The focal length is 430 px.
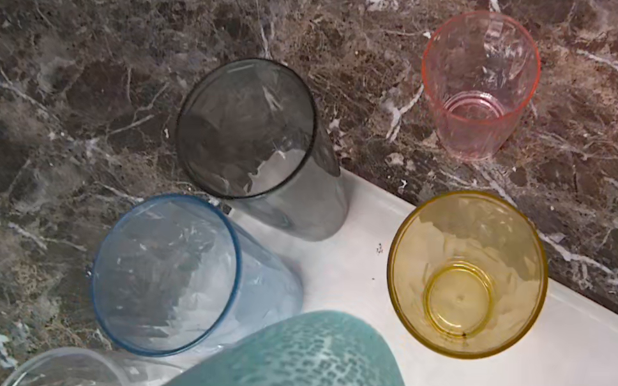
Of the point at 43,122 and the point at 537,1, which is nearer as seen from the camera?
the point at 537,1

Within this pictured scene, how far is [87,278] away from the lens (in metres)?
0.443

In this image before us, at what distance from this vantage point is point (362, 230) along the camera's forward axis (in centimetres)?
37.4

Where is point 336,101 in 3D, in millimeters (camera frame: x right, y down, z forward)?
(30, -78, 425)

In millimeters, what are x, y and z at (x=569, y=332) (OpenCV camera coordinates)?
(205, 103, 296)

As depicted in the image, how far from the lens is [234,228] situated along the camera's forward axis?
25.4 centimetres

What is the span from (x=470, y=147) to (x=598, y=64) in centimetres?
15.3

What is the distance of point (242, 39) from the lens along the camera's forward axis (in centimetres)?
47.7

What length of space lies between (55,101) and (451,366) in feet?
1.480

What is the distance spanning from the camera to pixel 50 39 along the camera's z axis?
541 mm

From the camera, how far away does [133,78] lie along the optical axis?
0.498m

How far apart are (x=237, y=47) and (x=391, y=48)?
0.152 metres

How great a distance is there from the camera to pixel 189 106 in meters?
0.287

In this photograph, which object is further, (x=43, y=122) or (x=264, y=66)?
(x=43, y=122)

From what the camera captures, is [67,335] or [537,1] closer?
[537,1]

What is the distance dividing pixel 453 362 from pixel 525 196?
147 millimetres

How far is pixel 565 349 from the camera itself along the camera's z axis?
0.293 meters

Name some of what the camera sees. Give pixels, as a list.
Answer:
- short amber-yellow tumbler [465,275]
